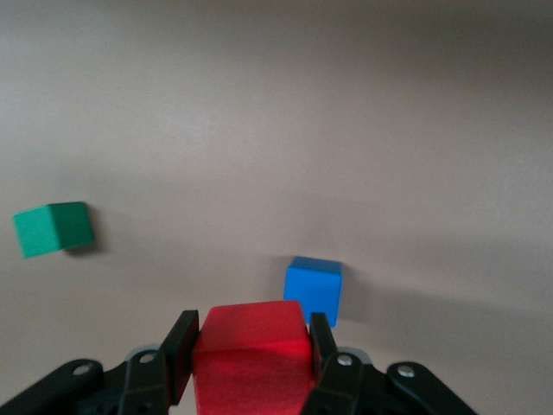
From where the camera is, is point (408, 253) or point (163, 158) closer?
point (408, 253)

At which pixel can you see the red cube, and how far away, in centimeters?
(250,354), 14.0 centimeters

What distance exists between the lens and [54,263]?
15.82 inches

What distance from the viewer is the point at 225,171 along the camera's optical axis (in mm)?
351

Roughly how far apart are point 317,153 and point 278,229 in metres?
0.086

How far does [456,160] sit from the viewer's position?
1.008 feet

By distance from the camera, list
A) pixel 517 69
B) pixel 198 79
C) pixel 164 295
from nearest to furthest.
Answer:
pixel 517 69, pixel 198 79, pixel 164 295

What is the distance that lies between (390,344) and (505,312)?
11.0 cm

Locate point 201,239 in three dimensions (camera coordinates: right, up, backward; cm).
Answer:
(-8.3, -3.4, -36.2)

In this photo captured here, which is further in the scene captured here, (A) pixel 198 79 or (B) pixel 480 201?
(A) pixel 198 79

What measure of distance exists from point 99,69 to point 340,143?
28.0 centimetres

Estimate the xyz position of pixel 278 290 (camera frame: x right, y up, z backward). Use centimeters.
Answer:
(0.0, -8.5, -34.9)

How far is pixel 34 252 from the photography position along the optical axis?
0.348 meters

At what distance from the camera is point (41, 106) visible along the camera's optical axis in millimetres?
389

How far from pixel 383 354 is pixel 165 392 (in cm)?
29.2

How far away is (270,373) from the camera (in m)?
0.141

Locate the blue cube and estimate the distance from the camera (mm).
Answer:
(314,290), 294 mm

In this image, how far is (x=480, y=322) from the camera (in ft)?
1.029

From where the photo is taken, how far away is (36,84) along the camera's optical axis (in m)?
0.388
